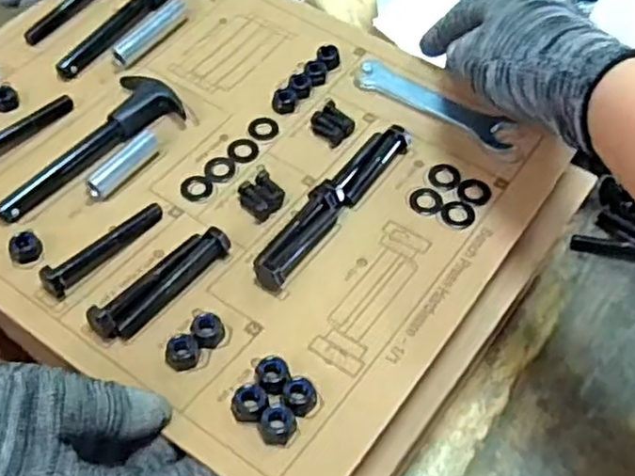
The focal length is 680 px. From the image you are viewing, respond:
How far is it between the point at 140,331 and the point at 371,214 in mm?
145

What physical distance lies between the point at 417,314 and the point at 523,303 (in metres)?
0.15

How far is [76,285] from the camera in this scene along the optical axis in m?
0.35

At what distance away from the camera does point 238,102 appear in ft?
1.46

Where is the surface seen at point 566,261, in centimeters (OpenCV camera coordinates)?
(17.8, 1.7, 49.0)

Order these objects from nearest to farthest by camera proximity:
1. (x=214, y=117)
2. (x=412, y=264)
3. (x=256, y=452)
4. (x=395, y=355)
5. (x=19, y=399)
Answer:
(x=19, y=399) → (x=256, y=452) → (x=395, y=355) → (x=412, y=264) → (x=214, y=117)

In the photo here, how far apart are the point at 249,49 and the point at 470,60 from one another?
0.560 ft

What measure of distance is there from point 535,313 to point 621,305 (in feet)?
0.20

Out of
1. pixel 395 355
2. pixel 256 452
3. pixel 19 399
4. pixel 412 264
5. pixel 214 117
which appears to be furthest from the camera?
pixel 214 117

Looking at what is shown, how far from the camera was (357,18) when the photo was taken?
1.828 ft

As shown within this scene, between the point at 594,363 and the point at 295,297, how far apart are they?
0.22 metres

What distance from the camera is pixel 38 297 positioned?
347mm

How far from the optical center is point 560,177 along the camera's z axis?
417 millimetres

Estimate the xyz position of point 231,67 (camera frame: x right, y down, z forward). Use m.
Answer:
(-0.059, -0.118, 0.464)

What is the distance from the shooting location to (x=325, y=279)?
1.190 ft

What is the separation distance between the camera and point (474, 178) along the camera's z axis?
41.0 cm

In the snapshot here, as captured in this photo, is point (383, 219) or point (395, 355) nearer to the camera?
point (395, 355)

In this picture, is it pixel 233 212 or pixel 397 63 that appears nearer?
pixel 233 212

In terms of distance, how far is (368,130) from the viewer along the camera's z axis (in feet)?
1.40

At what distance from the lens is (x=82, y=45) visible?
465mm

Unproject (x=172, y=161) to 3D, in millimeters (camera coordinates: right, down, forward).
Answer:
(-89, -47, 413)

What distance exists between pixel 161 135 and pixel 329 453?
0.23m

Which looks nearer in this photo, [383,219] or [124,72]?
[383,219]
